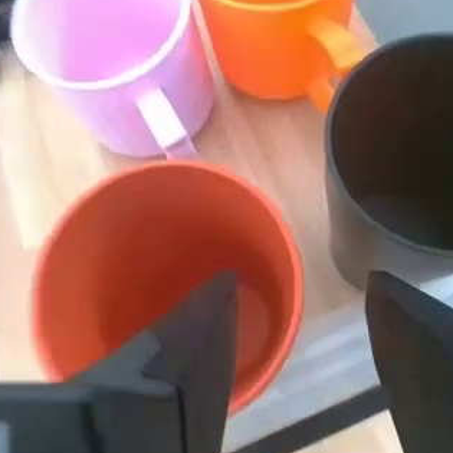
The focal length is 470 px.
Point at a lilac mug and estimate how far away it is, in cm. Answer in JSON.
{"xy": [104, 30], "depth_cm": 26.1}
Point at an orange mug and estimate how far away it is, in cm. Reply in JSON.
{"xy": [276, 10], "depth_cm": 20.7}
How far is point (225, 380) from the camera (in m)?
0.094
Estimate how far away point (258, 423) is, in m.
0.236
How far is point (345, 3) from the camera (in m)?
0.218
